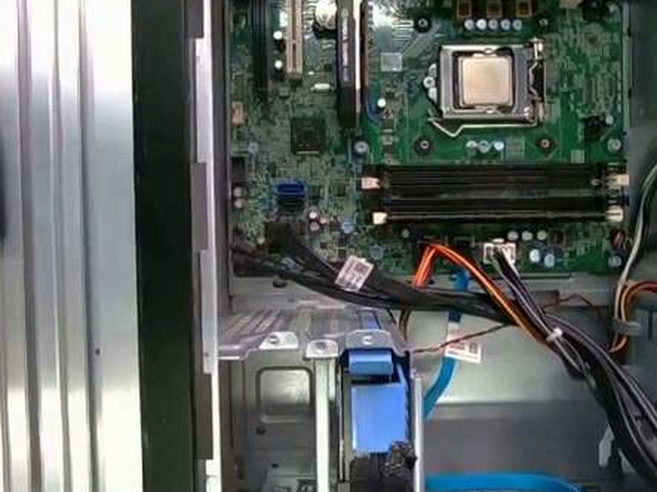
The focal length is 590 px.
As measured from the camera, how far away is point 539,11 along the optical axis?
35.8 cm

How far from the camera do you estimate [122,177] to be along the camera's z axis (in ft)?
1.256

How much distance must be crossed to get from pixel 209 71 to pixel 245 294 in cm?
18.4

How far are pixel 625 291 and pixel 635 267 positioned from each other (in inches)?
0.75

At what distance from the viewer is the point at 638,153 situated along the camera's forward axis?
369mm

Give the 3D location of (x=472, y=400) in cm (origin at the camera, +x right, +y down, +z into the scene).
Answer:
(9.4, 10.2, 38.2)

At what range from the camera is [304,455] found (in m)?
0.378

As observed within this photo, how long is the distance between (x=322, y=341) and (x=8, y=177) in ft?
0.892

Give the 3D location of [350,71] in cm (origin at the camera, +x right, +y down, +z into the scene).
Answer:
(1.1, -8.6, 29.1)

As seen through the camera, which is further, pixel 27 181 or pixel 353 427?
pixel 27 181

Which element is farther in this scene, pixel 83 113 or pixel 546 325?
pixel 83 113

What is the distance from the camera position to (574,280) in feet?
1.210

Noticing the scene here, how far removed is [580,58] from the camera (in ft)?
1.176

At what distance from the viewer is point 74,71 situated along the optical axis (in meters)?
0.382

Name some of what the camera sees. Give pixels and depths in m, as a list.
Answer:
- drive cage [267,396]: 0.378 m
- disk [372,387]: 0.224 m

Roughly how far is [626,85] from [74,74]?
35.1 cm

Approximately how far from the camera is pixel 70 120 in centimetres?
38.3

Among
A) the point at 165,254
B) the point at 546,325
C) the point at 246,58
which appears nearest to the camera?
the point at 165,254
